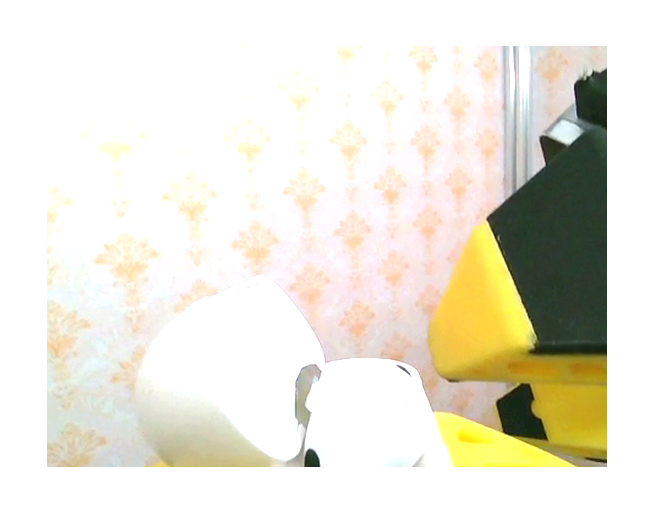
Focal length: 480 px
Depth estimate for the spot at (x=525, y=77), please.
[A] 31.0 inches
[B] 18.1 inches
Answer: [A] 31.0 inches
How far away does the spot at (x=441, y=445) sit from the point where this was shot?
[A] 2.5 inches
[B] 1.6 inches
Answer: [A] 2.5 inches
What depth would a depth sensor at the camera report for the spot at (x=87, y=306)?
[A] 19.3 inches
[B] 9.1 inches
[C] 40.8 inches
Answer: [A] 19.3 inches
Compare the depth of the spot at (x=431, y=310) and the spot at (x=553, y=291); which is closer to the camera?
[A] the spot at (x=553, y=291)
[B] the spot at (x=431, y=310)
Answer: [A] the spot at (x=553, y=291)
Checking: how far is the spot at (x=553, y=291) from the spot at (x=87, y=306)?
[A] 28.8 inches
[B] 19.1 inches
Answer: [B] 19.1 inches
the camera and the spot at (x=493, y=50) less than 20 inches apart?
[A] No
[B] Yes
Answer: [A] No
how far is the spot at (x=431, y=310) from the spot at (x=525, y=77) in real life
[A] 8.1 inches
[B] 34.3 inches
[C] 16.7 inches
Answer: [C] 16.7 inches
